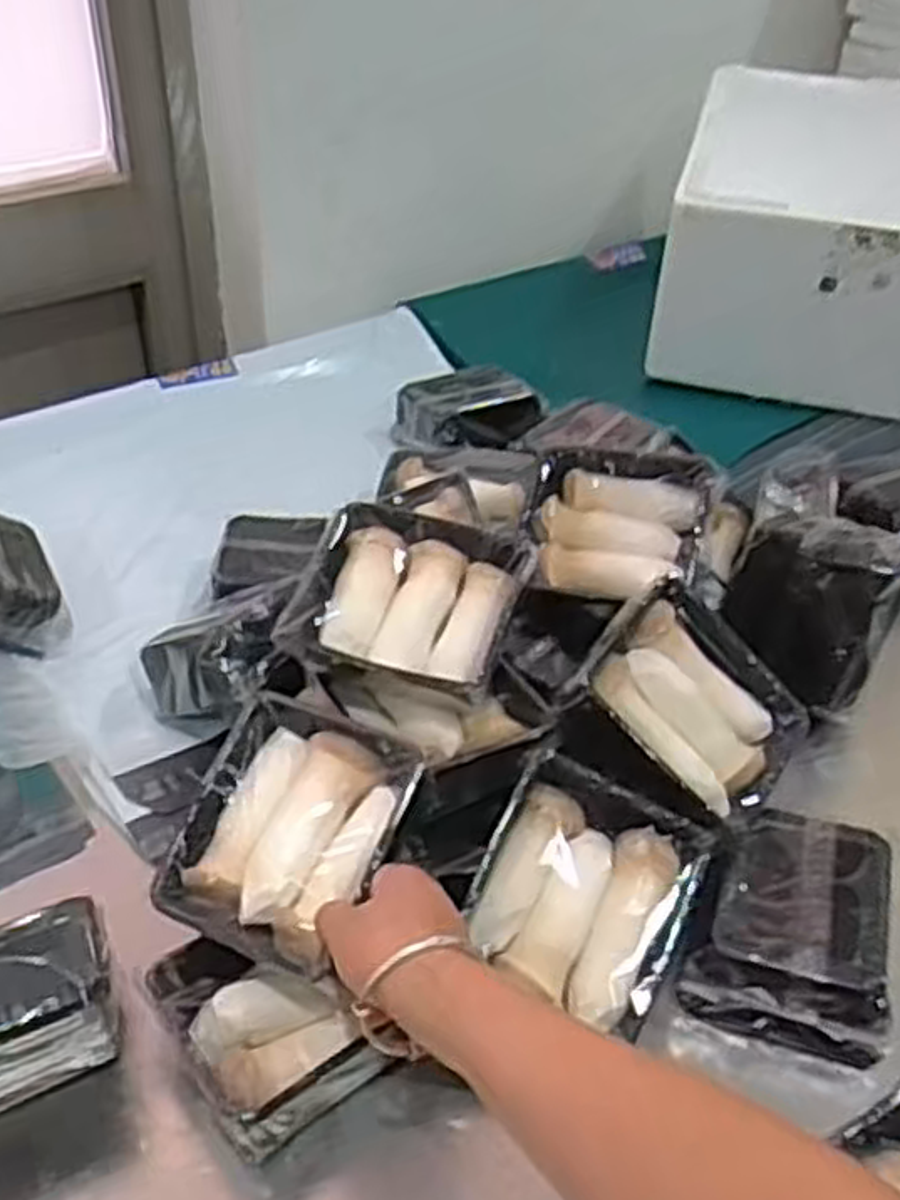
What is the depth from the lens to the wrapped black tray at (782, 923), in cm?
69.9
